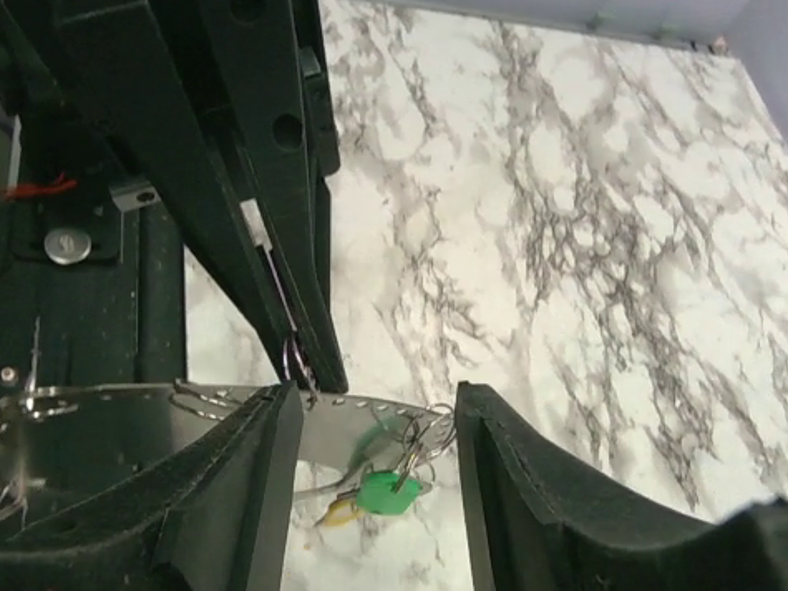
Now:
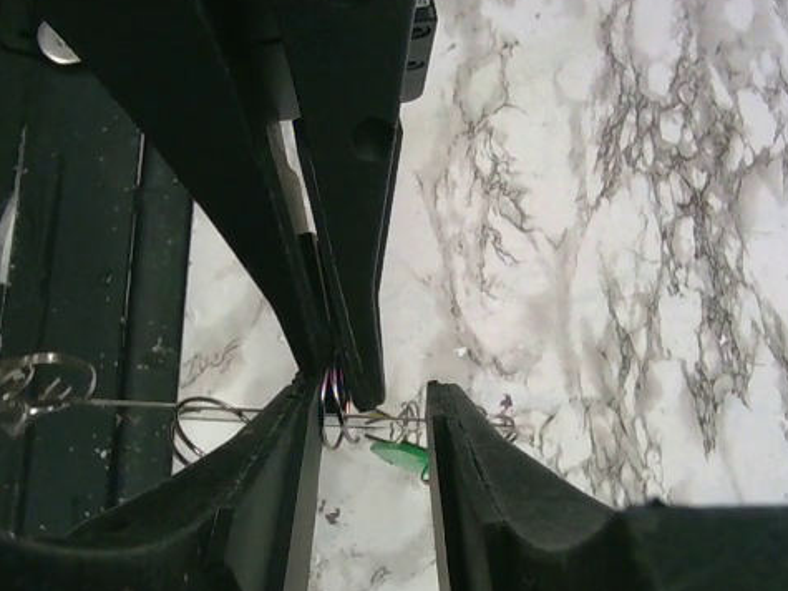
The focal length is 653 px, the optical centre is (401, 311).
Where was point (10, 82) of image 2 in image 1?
[24, 284]
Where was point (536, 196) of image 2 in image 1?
[482, 307]
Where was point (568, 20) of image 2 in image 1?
[477, 166]
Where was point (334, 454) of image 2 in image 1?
[343, 562]
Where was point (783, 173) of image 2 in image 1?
[690, 255]
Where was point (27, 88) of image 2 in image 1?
[38, 287]
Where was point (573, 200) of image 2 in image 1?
[514, 305]
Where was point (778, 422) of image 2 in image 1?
[751, 468]
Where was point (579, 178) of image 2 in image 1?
[515, 287]
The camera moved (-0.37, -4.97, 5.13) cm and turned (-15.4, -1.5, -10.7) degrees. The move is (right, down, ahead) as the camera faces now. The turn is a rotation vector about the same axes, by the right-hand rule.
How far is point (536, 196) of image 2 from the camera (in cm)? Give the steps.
In image 1: (482, 307)
Lens distortion: small
With the camera's turn undone = (482, 307) rotated by (15.4, 1.5, 10.7) degrees = (519, 145)
Parallax in y = 145 − 196 = -51 px
Pixels from centre = 145 − 311 = -166 px
Depth = (focal length × move down − pixels from centre × move ahead) / parallax = (653 × (-4.97) − (-166) × 5.13) / (-51) = (-3245.41 − (-851.58)) / (-51) = -2393.83 / (-51) = 46.9 cm
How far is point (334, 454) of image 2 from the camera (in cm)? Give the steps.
In image 1: (343, 562)
Lens distortion: small
With the camera's turn undone = (343, 562) rotated by (15.4, 1.5, 10.7) degrees = (336, 364)
Parallax in y = 364 − 454 = -90 px
Pixels from centre = 364 − 311 = 53 px
Depth = (focal length × move down − pixels from centre × move ahead) / parallax = (653 × (-4.97) − 53 × 5.13) / (-90) = (-3245.41 − 271.89) / (-90) = -3517.3 / (-90) = 39.1 cm
